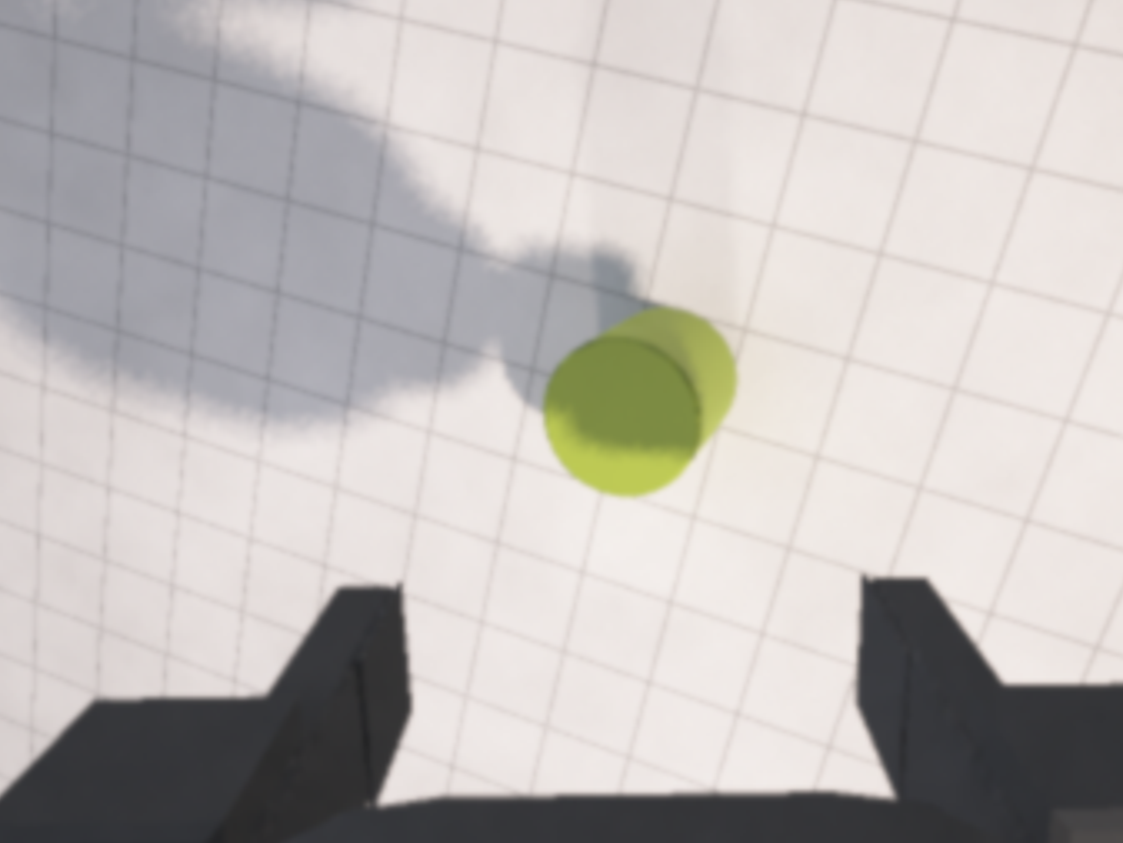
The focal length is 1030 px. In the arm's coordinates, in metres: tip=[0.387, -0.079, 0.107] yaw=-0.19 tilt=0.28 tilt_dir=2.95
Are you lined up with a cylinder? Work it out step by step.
Cylinder: at (638, 401)
Where the gripper would land: (775, 405)
Offset right in the picture ≈ -0.020 m
Offset up in the picture ≈ 0.009 m
Picture right, in the arm's axes = (cos(yaw), sin(yaw)) = (cos(-0.19), sin(-0.19)) = (0.982, -0.189)
Picture up, in the arm's axes = (-sin(yaw), cos(yaw)) = (0.189, 0.982)
Move = offset right × picture right + offset up × picture up = -0.020 × (0.982, -0.189) + 0.009 × (0.189, 0.982) = (-0.018, 0.013) m
Target = tip + move = (0.387, -0.079) + (-0.018, 0.013) = (0.369, -0.066) m
Distance to move = √((-0.018)² + 0.013²) = 0.022 m
Lined up (within 0.02 m)? 0.022 ≥ 0.02, so no
